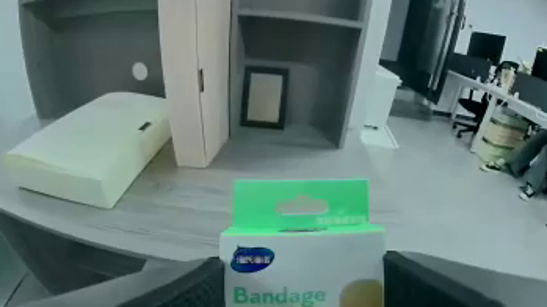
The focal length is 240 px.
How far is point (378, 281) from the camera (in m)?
0.08
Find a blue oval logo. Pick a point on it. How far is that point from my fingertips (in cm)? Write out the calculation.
Where the fingertips would meet: pixel (311, 252), depth ≈ 11.0 cm
Blue oval logo: pixel (251, 259), depth ≈ 8.4 cm
Forward = object depth − fingertip depth = 8.4 − 11.0 = -2.6 cm
Right of the fingertips ≈ -2.5 cm
Down from the fingertips ≈ -0.9 cm
Straight-line distance = √(forward² + right² + down²) = √((-2.6)² + (-2.5)² + (-0.9)²) = 3.7 cm
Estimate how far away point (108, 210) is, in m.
0.30
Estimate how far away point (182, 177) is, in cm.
39.4
